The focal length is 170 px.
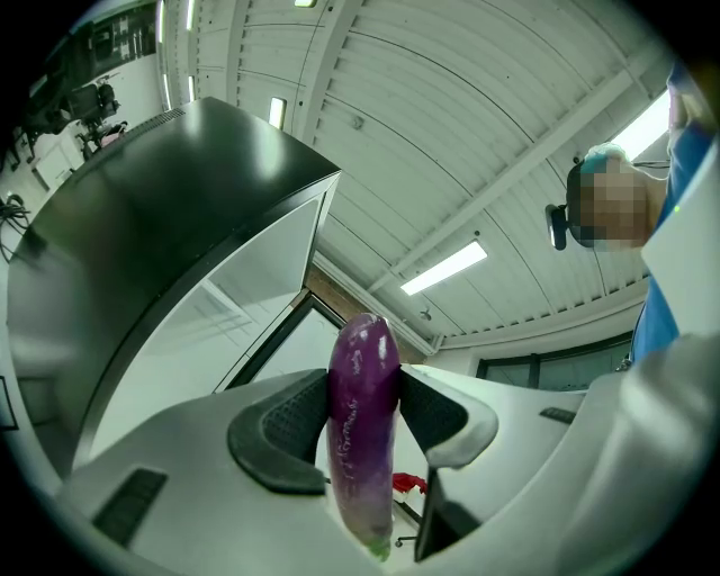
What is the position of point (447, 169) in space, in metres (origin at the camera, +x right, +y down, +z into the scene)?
(0.783, -1.059, 1.280)

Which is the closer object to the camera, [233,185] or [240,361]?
[233,185]

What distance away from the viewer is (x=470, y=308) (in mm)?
2293

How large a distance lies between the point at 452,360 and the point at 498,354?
82.4 cm

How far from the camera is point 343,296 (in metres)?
3.197

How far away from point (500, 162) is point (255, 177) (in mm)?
1762

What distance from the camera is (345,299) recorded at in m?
3.191

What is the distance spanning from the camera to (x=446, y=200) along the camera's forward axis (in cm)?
149.9

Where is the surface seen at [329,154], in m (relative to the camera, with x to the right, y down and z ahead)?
(-0.393, -1.606, 1.773)

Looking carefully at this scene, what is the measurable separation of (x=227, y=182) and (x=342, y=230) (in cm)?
265.1

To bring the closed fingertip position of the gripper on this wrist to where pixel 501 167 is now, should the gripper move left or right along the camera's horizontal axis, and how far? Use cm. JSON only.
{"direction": "right", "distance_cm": 114.9}

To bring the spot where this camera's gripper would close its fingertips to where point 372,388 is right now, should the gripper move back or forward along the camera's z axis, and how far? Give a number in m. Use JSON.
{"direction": "back", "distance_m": 0.026}

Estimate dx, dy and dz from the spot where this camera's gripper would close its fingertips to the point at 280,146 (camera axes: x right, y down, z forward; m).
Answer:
(-0.093, -0.200, 0.031)

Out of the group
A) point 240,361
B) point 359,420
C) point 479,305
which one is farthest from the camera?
point 479,305

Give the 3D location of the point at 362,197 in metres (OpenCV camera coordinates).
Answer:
(0.021, -1.108, 2.004)

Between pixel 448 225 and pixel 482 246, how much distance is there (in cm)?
38.2

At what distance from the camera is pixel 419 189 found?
1.570m

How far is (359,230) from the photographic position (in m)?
2.435

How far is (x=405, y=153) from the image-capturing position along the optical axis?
1370 millimetres

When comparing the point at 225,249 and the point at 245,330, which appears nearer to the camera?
the point at 225,249

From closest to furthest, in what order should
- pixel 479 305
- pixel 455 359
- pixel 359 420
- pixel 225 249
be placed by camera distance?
pixel 359 420 → pixel 225 249 → pixel 479 305 → pixel 455 359

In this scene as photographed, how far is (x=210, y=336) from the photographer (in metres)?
0.344

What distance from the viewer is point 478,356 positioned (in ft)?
8.174

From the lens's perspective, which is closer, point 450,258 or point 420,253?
point 450,258

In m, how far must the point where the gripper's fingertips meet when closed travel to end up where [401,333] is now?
3.343

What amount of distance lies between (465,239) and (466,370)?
2.134m

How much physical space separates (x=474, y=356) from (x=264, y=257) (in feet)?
10.759
